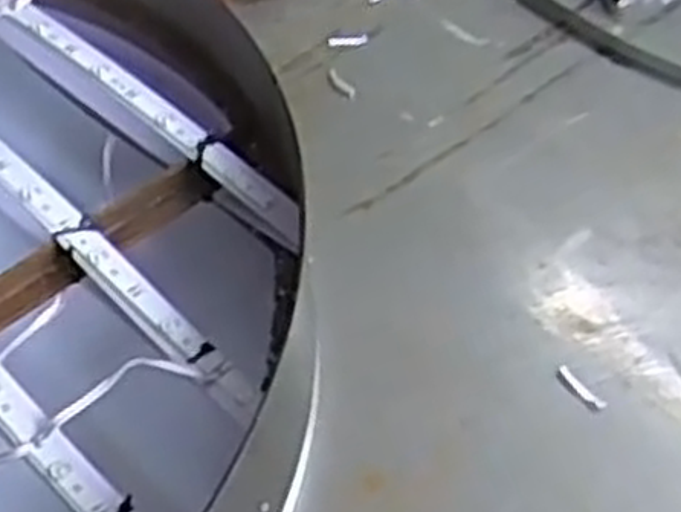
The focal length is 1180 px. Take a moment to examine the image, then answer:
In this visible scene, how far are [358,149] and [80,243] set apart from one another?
0.32 m

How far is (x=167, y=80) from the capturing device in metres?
1.06

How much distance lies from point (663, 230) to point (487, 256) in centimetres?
16.0

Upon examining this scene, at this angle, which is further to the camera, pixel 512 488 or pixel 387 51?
pixel 387 51

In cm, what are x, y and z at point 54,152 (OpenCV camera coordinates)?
(-25.6, -9.3, 107.4)

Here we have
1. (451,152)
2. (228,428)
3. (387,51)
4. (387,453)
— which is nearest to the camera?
(228,428)

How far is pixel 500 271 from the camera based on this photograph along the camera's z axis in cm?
100.8

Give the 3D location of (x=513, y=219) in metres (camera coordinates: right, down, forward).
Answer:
(0.155, -0.033, 1.043)

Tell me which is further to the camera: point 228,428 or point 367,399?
point 367,399

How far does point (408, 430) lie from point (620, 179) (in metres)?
0.35

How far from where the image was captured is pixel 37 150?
1.08 m

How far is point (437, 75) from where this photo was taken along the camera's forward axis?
1.18 m

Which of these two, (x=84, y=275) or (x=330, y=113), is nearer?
(x=84, y=275)

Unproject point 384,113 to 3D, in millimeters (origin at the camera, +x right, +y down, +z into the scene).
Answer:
(42, -136, 1131)

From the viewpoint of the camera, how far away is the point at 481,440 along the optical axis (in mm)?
873

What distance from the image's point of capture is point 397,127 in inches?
43.92

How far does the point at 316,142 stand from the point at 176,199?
0.641 ft

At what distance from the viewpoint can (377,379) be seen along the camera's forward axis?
914mm

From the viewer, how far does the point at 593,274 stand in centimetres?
99.7

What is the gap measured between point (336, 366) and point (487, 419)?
0.13m

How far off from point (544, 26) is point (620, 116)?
152 millimetres

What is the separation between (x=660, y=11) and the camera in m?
1.24

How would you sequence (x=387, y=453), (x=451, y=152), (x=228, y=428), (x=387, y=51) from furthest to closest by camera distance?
(x=387, y=51) → (x=451, y=152) → (x=387, y=453) → (x=228, y=428)
